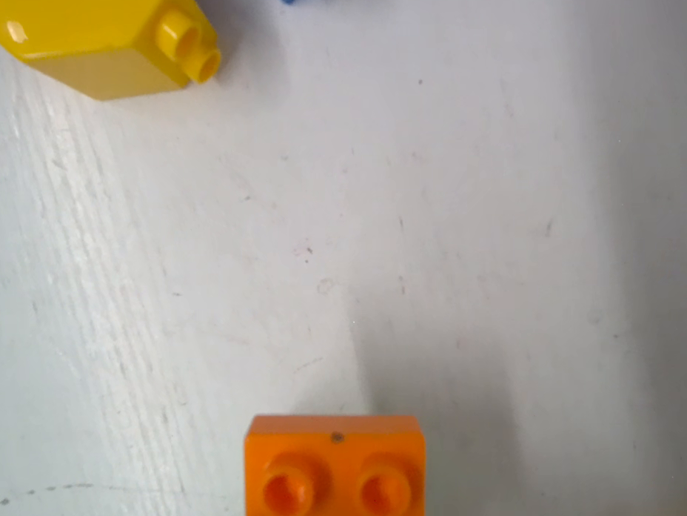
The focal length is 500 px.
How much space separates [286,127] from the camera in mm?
129

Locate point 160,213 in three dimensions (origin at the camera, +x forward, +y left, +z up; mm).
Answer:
(130, 48, 11)

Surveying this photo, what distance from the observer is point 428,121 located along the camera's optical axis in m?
0.130

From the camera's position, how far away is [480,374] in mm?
134

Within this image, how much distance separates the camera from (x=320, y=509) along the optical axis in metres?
0.085

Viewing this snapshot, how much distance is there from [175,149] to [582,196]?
106 millimetres

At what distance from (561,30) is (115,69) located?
107 millimetres

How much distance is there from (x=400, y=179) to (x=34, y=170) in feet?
0.314

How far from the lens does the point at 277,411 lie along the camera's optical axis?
133 mm

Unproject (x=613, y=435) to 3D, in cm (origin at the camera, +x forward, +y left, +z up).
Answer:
(13.6, -7.3, -4.5)

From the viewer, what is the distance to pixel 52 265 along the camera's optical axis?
0.130 meters

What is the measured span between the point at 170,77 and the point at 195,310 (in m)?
0.054

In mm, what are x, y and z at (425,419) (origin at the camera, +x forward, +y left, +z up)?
(134, -22, -41)

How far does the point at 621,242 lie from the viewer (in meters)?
0.133

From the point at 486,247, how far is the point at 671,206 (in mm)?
49

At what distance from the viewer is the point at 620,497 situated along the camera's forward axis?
137mm

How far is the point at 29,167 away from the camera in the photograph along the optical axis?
0.422 ft

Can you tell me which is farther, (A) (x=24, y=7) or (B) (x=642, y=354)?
(B) (x=642, y=354)

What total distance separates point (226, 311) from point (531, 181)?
86mm

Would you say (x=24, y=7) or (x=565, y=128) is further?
(x=565, y=128)
